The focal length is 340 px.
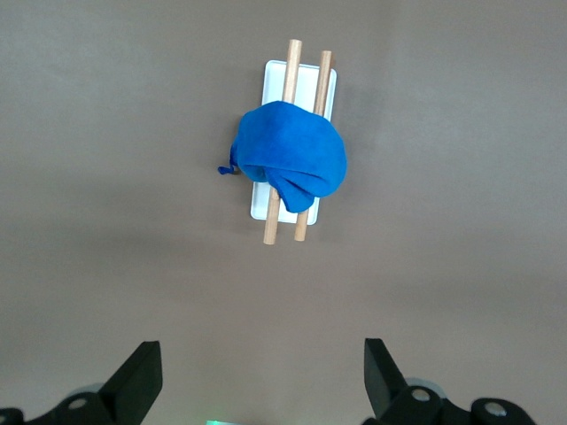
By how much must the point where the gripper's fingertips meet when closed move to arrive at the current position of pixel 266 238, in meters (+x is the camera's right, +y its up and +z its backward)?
(-0.015, 0.034, -0.267)

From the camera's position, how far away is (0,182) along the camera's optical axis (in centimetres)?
52.4

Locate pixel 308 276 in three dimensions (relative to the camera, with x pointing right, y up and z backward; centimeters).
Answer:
(3.8, -10.2, -57.9)

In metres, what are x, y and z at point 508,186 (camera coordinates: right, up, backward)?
(0.366, 0.049, -0.561)

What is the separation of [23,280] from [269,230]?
0.439 m

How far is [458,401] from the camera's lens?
644 mm

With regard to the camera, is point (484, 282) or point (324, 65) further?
point (484, 282)

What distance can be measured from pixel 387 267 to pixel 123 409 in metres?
0.519

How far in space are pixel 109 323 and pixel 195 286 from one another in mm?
163

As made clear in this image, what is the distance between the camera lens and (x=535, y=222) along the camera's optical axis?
0.576m

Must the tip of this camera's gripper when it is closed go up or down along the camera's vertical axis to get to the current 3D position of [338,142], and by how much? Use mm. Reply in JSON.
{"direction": "up", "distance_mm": 162}

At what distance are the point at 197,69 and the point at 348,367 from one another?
559 millimetres

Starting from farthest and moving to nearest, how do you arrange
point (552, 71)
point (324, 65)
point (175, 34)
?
point (552, 71), point (175, 34), point (324, 65)

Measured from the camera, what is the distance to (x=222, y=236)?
558 mm

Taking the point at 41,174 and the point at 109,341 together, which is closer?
the point at 41,174

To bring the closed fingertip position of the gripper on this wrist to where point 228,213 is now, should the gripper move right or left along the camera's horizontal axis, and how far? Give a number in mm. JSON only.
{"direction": "left", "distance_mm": 83}

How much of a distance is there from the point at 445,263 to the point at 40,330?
2.291ft

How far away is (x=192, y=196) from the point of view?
542 mm

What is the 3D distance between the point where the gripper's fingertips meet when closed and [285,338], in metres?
0.463

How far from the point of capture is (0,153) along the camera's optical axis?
1.690ft

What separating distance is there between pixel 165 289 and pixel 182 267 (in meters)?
0.048

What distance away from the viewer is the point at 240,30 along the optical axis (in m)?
0.496

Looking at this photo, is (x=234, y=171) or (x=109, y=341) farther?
(x=109, y=341)

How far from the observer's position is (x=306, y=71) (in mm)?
505

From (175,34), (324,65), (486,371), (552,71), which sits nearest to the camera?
(324,65)

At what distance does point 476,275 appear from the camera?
59.2 centimetres

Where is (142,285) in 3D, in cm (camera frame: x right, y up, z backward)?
(-24.0, -11.5, -56.9)
